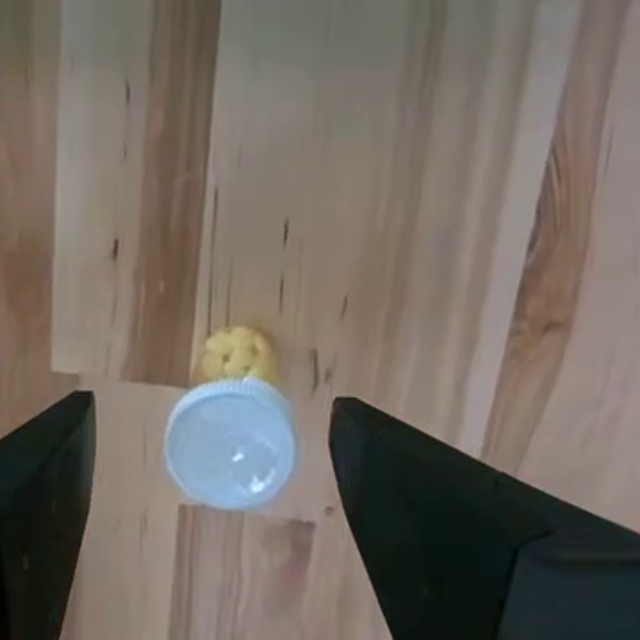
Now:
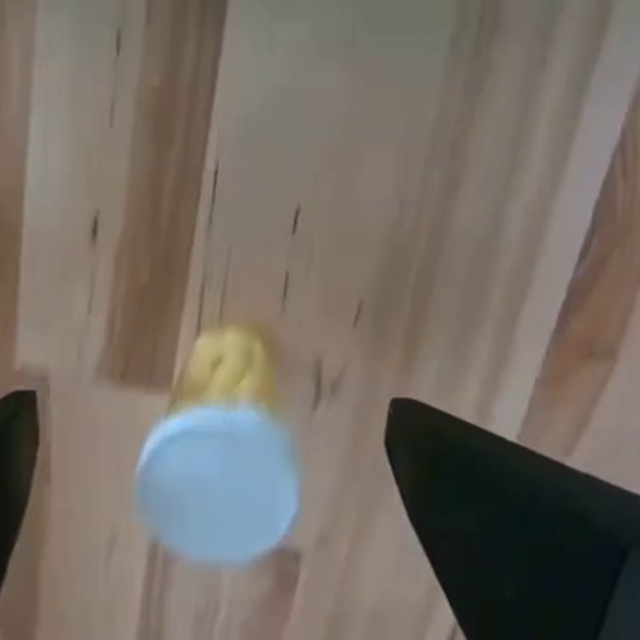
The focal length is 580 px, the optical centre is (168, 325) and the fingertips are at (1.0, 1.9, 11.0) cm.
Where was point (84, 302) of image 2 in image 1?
[109, 312]
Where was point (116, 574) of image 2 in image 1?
[149, 558]
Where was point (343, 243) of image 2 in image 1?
[327, 248]
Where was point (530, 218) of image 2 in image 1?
[483, 217]
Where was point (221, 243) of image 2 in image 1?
[224, 256]
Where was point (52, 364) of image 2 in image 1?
[84, 367]
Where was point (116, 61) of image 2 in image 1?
[127, 111]
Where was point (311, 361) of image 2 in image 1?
[307, 350]
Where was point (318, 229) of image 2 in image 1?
[306, 238]
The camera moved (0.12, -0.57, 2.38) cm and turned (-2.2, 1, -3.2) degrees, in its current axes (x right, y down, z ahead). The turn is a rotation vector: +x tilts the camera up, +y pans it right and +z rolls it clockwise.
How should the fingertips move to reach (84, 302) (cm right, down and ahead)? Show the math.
In image 1: (109, 312)
Lens distortion: small
Without the rotation = (109, 312) rotated by (2.2, -1, 3.2) degrees = (100, 286)
Disparity in x = 100 − 84 = 16 px
Pixels from centre = 100 − 168 = -68 px
Depth = (focal length × move right − pixels from centre × move ahead) ÷ disparity = (580 × 0.12 − (-68) × 2.38) ÷ 16 = (69.6 − (-161.84)) ÷ 16 = 231.44 ÷ 16 = 14.5 cm
Right of the camera = (x − centre x) × depth ÷ focal length = (84 − 168) × 14.5 ÷ 580 = -2.1 cm
Down from the camera = (y − centre y) × depth ÷ focal length = (302 − 325) × 14.5 ÷ 580 = -0.6 cm
Offset = (right, down, depth) − fingertips = (-2.1, -0.6, 14.5) − (1.0, 1.9, 11.0) = (-3.1, -2.5, 3.5) cm
If I closed now, would that point be between the fingertips? no
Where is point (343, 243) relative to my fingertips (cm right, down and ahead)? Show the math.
In image 1: (327, 248)
Lens distortion: small
Without the rotation = (327, 248) rotated by (2.2, -1, 3.2) degrees = (322, 234)
Disparity in x = 322 − 343 = -21 px
Pixels from centre = 322 − 168 = 154 px
Depth = (focal length × move right − pixels from centre × move ahead) ÷ disparity = (580 × 0.12 − 154 × 2.38) ÷ (-21) = (69.6 − 366.52) ÷ (-21) = -296.92 ÷ (-21) = 14.1 cm
Right of the camera = (x − centre x) × depth ÷ focal length = (343 − 168) × 14.1 ÷ 580 = 4.3 cm
Down from the camera = (y − centre y) × depth ÷ focal length = (243 − 325) × 14.1 ÷ 580 = -2.0 cm
Offset = (right, down, depth) − fingertips = (4.3, -2.0, 14.1) − (1.0, 1.9, 11.0) = (3.3, -3.9, 3.1) cm
If I closed now, would that point be between the fingertips? no
